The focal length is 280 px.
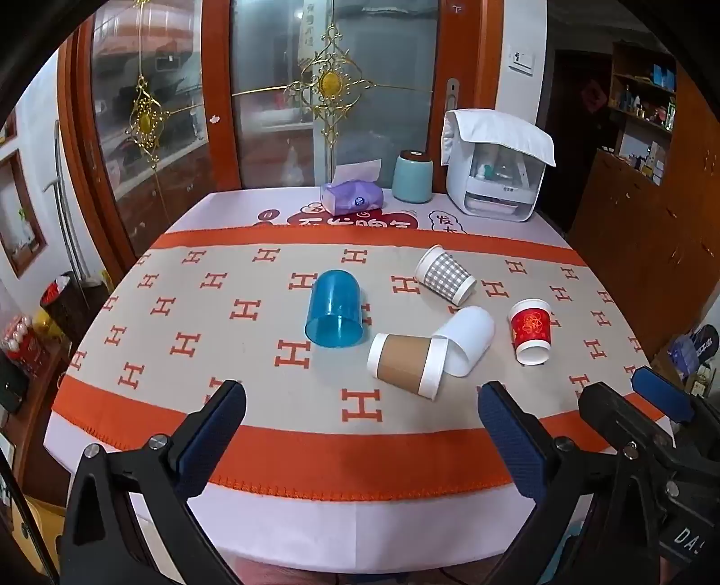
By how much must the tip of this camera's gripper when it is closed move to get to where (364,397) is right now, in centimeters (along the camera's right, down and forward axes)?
(0.7, 7.5, 18.9)

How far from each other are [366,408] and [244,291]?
283mm

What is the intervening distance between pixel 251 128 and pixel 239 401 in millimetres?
873

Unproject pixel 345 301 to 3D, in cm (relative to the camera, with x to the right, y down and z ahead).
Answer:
(-1.6, -0.5, 35.4)

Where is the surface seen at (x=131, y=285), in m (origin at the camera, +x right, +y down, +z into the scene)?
(-0.489, -0.044, 0.449)

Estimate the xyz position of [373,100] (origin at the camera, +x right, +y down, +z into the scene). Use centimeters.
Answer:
(4.3, -59.7, 64.4)

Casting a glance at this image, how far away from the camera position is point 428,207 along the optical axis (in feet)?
2.33

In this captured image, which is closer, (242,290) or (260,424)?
(260,424)

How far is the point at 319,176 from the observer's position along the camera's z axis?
819mm

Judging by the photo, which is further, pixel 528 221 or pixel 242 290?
pixel 528 221

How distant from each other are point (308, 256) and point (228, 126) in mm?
558

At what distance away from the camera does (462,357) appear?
0.32 meters

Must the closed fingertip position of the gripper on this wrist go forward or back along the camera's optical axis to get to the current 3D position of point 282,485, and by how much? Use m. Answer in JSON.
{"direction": "forward", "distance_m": 0.106}

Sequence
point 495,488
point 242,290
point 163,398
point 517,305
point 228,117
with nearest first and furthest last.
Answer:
point 495,488 < point 163,398 < point 517,305 < point 242,290 < point 228,117

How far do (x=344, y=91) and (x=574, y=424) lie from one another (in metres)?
0.92

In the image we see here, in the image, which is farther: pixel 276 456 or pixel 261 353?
pixel 261 353

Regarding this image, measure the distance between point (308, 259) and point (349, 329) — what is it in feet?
0.66

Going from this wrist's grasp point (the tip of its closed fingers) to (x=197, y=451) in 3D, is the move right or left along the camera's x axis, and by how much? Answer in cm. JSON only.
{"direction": "left", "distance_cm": 5.1}

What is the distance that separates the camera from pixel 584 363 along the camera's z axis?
13.67 inches

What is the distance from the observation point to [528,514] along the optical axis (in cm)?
20.0

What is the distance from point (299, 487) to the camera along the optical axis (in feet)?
0.78

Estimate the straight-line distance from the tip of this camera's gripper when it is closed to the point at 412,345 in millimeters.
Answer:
179

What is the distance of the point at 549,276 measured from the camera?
51.6 centimetres

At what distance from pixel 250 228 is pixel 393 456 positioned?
56.3 cm

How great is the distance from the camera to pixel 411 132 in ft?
2.35

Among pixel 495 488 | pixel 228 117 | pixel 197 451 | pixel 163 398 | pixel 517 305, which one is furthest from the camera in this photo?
pixel 228 117

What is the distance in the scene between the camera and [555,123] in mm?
1918
